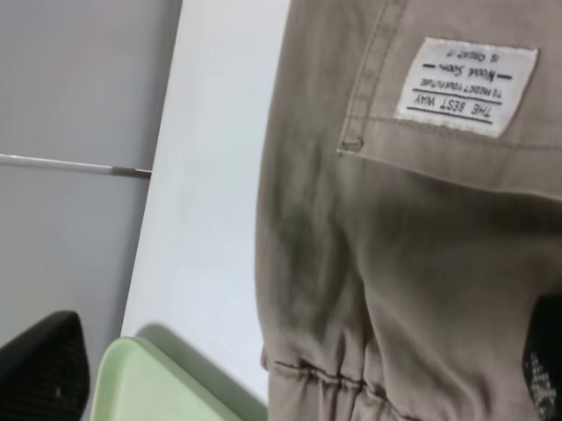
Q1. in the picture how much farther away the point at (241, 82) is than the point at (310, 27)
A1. 5.9 cm.

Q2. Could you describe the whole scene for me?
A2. A piece of clothing lies on a white surface, with a patch of stitched fabric and a sewn-on tag facing the camera. A light green object with a raised rim pokes in at the bottom, and a grey panel crossed by a thin line fills the left side. Dark gripper tips show at the left and right edges.

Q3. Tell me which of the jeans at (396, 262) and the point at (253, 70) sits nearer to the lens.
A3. The jeans at (396, 262) is closer.

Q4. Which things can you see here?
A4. I can see a brownish-grey garment with a white label, part of a pale green plastic object, a white surface, and dark gripper tips at the edges.

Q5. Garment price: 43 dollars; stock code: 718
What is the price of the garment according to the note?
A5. The garment's price is 43 dollars.

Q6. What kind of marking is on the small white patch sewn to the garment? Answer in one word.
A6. Text

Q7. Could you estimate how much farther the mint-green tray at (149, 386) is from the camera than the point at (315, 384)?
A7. by 11.0 cm

